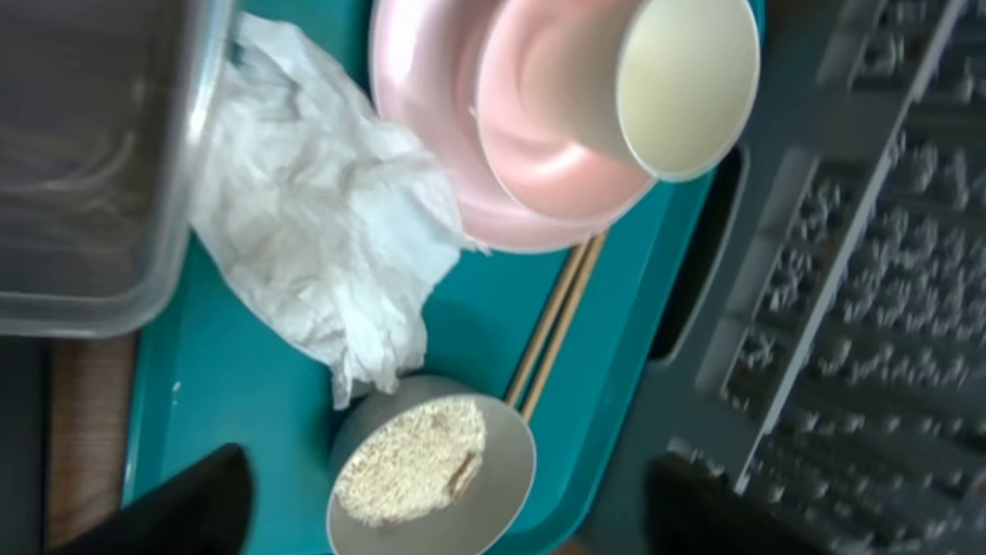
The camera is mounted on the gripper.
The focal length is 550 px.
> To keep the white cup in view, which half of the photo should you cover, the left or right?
left
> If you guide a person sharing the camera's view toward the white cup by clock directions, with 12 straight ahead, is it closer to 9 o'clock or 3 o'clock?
3 o'clock
